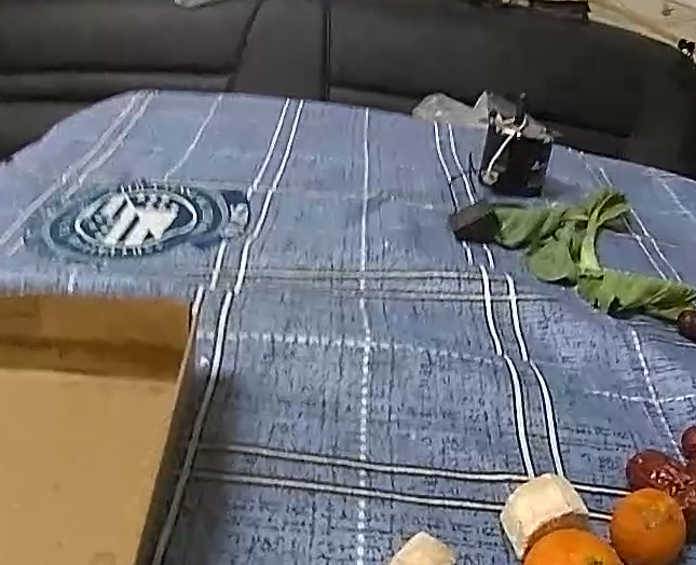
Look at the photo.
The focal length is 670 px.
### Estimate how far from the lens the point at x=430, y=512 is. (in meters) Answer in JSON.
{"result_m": 0.240}

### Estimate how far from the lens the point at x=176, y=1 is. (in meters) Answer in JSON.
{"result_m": 1.329}

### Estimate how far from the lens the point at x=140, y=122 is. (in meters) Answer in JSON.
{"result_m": 0.616}

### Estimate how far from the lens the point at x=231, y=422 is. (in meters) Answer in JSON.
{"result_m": 0.272}

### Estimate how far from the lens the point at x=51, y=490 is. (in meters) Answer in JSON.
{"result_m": 0.223}

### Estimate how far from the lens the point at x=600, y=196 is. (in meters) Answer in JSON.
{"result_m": 0.524}

